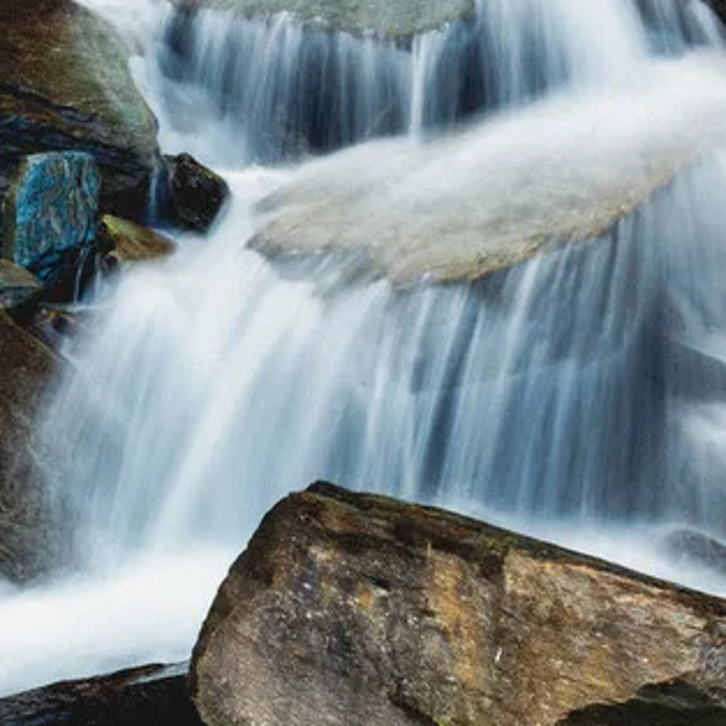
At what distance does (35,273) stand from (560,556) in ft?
13.2

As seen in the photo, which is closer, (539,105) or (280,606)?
(280,606)

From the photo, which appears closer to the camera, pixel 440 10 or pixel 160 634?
pixel 160 634

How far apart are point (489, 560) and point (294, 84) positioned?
19.1 feet

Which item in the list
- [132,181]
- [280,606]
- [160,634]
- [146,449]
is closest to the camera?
[280,606]

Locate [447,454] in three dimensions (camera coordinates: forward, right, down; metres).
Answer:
(6.16, 0.39, 0.41)

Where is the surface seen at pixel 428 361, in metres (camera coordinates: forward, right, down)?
(6.27, 0.31, -0.01)

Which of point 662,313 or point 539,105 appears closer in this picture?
point 662,313

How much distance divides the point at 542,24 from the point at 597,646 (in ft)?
21.1

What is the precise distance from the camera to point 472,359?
6198 mm

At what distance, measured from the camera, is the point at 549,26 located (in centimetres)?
905

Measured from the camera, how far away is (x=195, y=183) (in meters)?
7.93

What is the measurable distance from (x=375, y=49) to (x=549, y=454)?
12.3ft

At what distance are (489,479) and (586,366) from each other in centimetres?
68

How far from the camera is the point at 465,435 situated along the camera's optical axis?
6.17m

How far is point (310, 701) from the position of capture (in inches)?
153

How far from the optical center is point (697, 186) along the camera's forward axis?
22.6ft

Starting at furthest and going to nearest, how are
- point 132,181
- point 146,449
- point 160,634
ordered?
point 132,181, point 146,449, point 160,634

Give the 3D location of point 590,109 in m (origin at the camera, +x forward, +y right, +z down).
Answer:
(8.46, 1.44, -1.60)

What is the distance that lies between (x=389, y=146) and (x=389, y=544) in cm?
502

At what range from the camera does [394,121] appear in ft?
28.6

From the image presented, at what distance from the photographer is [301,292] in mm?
6878

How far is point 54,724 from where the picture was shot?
179 inches
